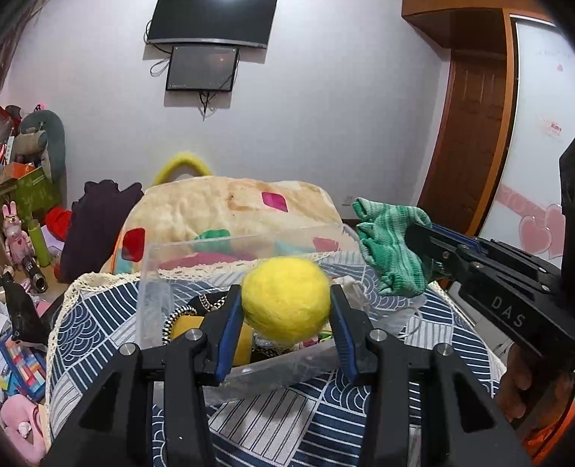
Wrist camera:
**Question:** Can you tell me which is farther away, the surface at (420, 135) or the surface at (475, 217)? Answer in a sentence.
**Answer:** Ranking the surface at (420, 135) and the surface at (475, 217) by depth, the farther comes out as the surface at (420, 135).

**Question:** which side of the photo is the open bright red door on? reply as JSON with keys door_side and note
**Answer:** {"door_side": "right", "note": "the door is brown, not bright red"}

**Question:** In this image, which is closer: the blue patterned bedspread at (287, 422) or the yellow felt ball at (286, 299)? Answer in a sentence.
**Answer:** Between the blue patterned bedspread at (287, 422) and the yellow felt ball at (286, 299), the one closer to the camera is the yellow felt ball.

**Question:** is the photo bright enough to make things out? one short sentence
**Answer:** Yes, the room is evenly lit and easy to see.

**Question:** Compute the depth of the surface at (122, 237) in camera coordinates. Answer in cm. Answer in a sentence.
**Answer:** From the viewpoint of this photo, the surface at (122, 237) is 50.5 centimeters away.

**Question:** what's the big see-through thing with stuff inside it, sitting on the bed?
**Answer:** a clear plastic bin

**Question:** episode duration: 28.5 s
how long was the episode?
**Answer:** 28.5 s

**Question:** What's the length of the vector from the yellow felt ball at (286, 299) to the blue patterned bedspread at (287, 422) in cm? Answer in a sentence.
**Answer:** The estimated distance from the blue patterned bedspread at (287, 422) to the yellow felt ball at (286, 299) is 13.7 centimeters.

